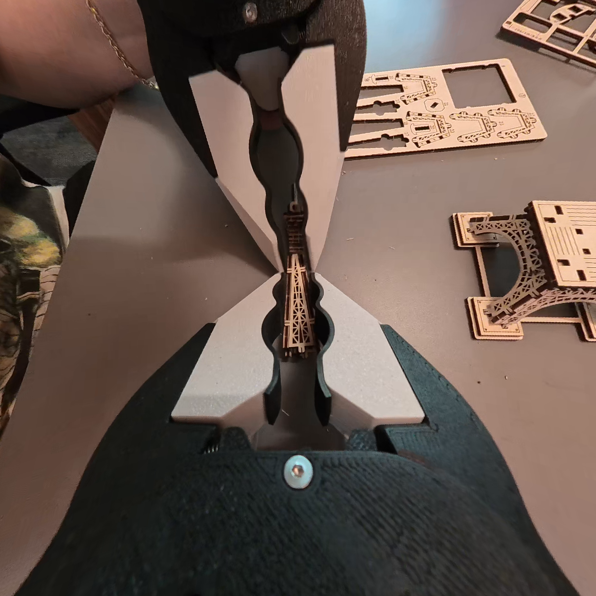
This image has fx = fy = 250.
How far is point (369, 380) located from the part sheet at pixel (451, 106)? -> Measured point to point, point (369, 380) and the part sheet at pixel (451, 106) are 23.9 centimetres apart.
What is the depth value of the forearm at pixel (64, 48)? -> The depth of the forearm at pixel (64, 48) is 19.7 centimetres.
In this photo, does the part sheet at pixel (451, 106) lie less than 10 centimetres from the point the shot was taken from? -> no
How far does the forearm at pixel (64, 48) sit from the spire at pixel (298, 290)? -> The straight-line distance between the spire at pixel (298, 290) and the forearm at pixel (64, 48) is 27.1 centimetres.
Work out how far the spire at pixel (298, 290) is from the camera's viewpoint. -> Relative to the camera, the spire at pixel (298, 290) sits at a depth of 14.6 centimetres.
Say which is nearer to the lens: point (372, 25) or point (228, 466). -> Comparing how far point (372, 25) and point (228, 466) are from the camera, the nearer is point (228, 466).
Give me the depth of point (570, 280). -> The distance between the lens and point (570, 280) is 11.5 centimetres.
